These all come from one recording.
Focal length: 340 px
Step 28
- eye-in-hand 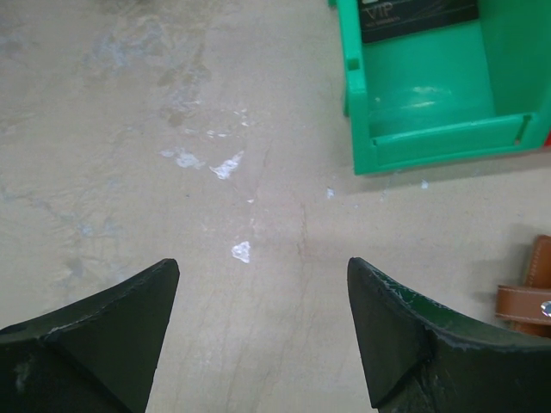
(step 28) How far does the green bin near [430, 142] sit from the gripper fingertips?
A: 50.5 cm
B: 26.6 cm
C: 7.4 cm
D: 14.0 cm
D
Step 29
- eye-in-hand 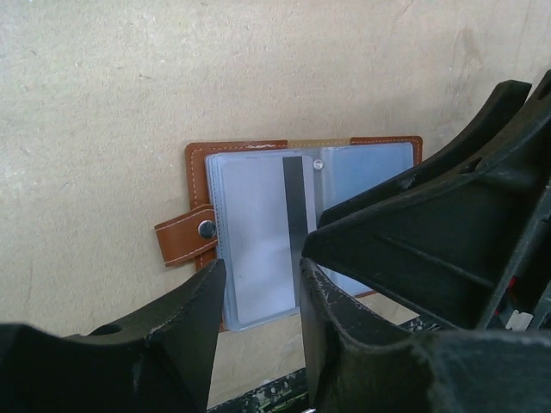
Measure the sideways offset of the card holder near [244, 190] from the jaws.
left by 1.0 cm
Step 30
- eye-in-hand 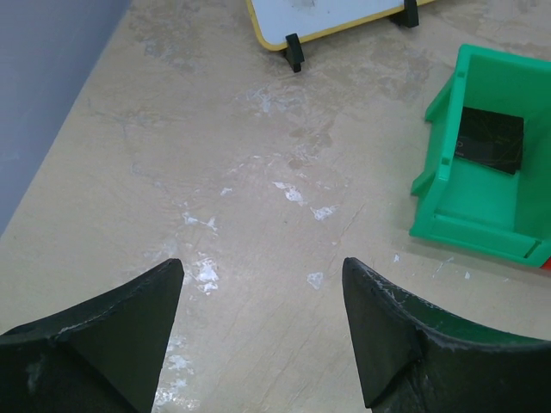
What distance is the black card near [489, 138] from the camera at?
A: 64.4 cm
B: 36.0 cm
B
